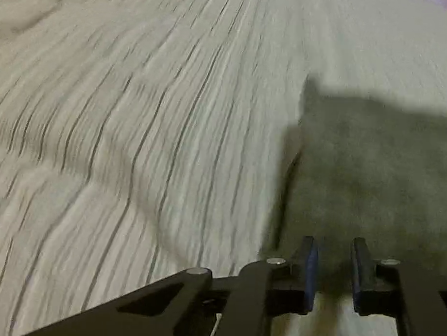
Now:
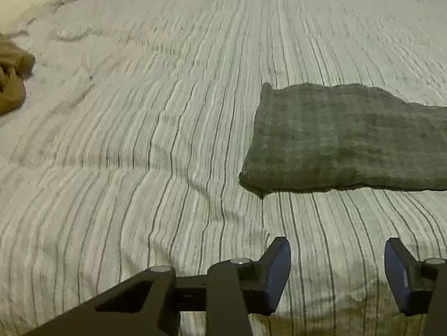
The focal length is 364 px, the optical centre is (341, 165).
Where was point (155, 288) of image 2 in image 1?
on the gripper
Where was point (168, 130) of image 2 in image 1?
[140, 110]
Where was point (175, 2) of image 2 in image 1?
out of view
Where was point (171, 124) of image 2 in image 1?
[146, 100]
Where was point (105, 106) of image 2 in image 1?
[57, 42]
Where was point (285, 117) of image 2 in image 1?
[353, 143]
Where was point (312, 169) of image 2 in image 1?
hidden
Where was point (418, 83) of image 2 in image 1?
out of view
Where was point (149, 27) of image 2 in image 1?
out of view
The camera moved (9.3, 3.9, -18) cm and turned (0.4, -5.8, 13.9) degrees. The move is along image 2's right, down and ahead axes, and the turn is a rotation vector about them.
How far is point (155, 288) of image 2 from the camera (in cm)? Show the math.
In image 1: it moves with the camera, so can't triangulate
Depth ≈ 8.0 cm
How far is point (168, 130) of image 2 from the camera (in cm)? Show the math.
In image 1: (140, 110)
Lens distortion: too large to triangulate
Depth ≈ 41.8 cm
